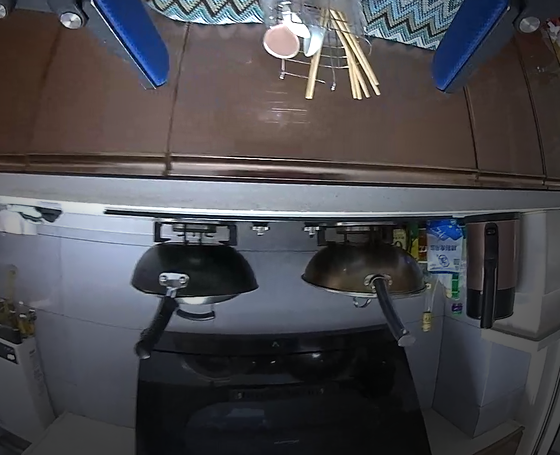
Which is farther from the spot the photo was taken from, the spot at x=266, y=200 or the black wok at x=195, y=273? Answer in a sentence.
Measured from the camera, the farther of the spot at x=266, y=200 and the black wok at x=195, y=273 is the black wok at x=195, y=273.
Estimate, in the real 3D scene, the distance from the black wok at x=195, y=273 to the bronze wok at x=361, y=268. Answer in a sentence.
The 3D distance between the black wok at x=195, y=273 and the bronze wok at x=361, y=268 comes to 0.365 m.
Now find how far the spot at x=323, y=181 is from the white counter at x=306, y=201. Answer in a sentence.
A straight line from the white counter at x=306, y=201 to the spot at x=323, y=181 would be 0.043 m long.
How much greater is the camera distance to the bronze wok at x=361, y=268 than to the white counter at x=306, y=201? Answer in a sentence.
The depth of the bronze wok at x=361, y=268 minus the depth of the white counter at x=306, y=201 comes out to 0.223 m.
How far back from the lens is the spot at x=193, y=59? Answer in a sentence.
The estimated depth of the spot at x=193, y=59 from the camera is 0.459 m.
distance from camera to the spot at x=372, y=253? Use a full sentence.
The distance from the camera to the spot at x=372, y=253 comes out to 0.726 m.
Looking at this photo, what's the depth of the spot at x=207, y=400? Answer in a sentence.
In this image, the depth of the spot at x=207, y=400 is roughly 0.720 m.
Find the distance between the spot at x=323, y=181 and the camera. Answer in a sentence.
The image puts the spot at x=323, y=181 at a depth of 0.475 m.
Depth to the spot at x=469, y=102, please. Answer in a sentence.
From where the picture was taken, the spot at x=469, y=102 is about 0.525 m away.
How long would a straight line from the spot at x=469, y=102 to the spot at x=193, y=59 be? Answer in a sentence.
The real-world distance between the spot at x=469, y=102 and the spot at x=193, y=59 is approximately 0.560 m.
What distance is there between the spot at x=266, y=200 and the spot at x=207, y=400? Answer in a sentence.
distance from the spot at x=266, y=200 to the spot at x=207, y=400 is roughly 0.597 m
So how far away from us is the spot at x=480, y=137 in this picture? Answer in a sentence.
The spot at x=480, y=137 appears at a camera distance of 0.524 m.
